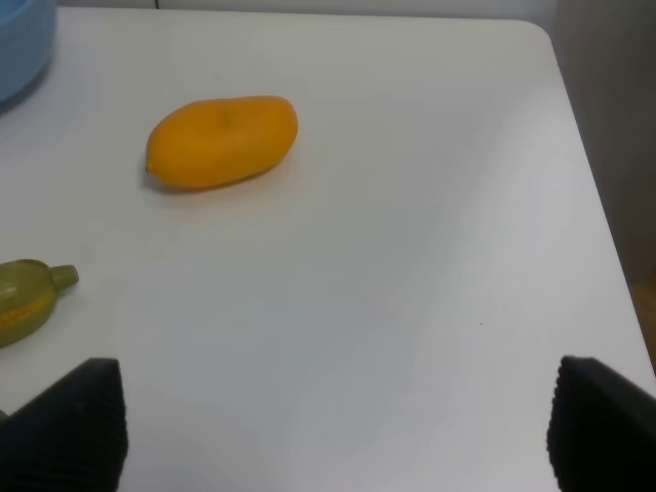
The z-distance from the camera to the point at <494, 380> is forty centimetres.
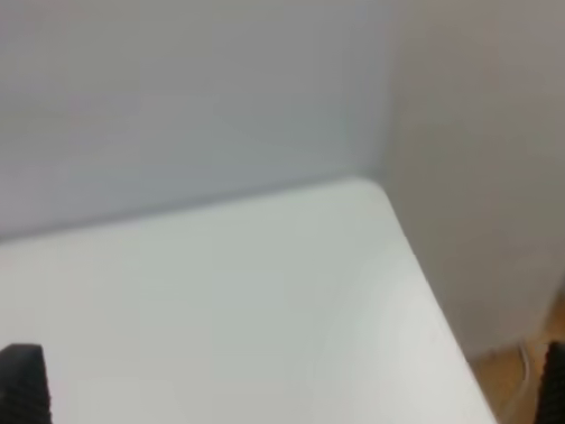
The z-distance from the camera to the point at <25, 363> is eleven centimetres.
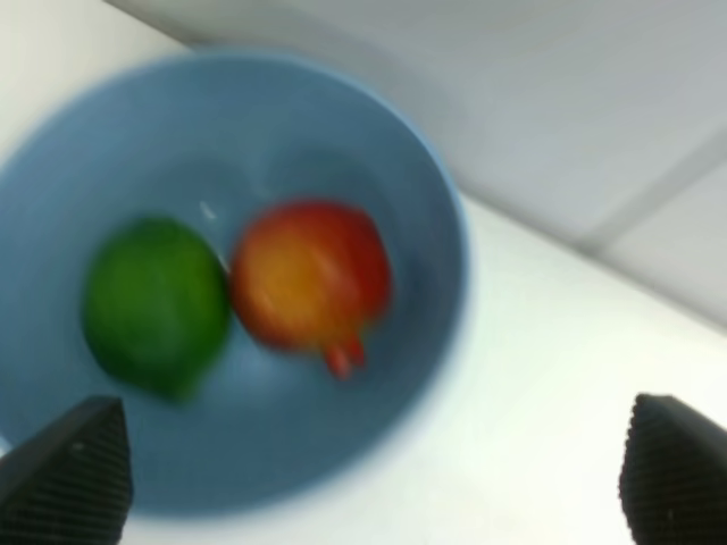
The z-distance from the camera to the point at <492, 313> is thirty-six centimetres.
